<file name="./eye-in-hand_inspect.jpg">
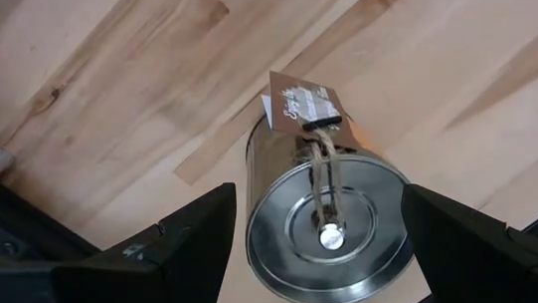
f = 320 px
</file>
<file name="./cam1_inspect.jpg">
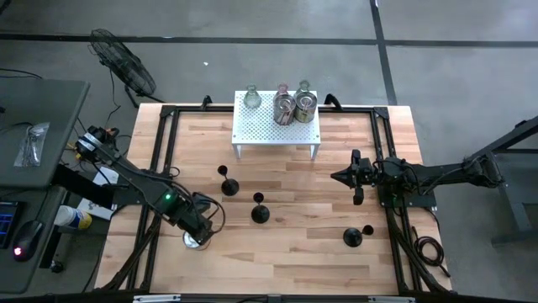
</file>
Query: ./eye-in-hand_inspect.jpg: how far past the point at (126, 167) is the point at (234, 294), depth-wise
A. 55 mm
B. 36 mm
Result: A
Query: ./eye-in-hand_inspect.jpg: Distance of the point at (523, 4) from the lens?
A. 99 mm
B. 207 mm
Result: B
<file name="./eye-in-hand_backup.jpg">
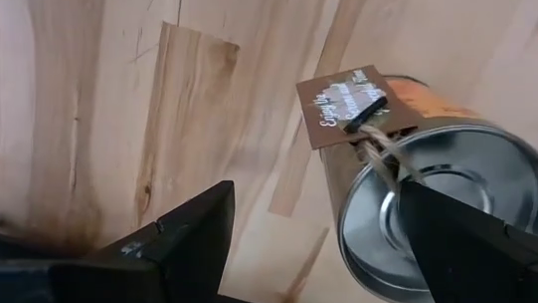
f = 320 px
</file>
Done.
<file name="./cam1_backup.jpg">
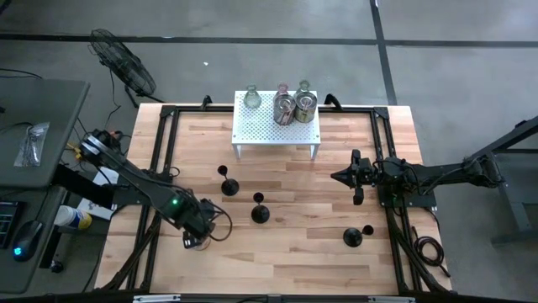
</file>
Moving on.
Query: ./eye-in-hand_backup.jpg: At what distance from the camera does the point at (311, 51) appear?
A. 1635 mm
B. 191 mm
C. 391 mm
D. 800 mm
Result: B
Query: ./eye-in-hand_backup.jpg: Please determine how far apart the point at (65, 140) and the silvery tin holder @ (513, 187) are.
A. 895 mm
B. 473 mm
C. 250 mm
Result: C
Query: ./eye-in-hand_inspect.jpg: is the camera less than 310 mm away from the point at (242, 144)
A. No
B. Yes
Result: B
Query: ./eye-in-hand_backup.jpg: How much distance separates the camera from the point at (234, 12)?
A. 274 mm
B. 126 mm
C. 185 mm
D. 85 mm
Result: C
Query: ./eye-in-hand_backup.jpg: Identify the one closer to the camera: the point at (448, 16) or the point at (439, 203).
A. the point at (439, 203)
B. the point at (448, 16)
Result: A
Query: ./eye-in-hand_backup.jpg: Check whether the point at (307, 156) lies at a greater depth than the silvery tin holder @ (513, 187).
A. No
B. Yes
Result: B
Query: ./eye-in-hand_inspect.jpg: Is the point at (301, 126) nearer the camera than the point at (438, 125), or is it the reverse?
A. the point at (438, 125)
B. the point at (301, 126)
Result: B
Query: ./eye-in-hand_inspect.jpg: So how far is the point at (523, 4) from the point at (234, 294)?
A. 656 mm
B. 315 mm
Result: B
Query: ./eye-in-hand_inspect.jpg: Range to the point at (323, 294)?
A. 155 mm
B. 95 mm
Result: A
